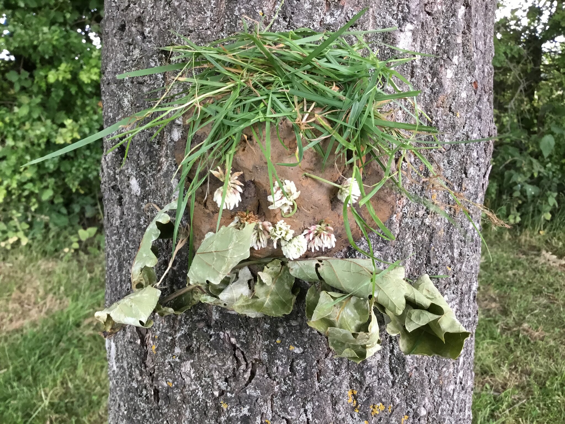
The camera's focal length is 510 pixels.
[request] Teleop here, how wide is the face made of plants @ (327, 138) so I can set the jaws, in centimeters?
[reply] 24.9 cm
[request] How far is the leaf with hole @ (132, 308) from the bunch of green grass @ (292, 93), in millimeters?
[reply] 174 mm
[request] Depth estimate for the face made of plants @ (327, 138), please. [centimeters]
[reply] 33.2 cm
